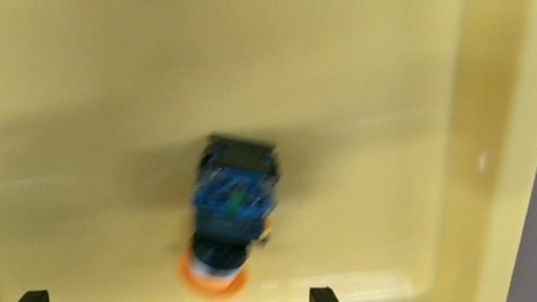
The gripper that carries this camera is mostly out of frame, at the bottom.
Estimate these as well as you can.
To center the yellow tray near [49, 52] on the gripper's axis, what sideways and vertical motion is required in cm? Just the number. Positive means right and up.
(-6.1, 9.3)
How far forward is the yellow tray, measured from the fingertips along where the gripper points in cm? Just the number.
4.5
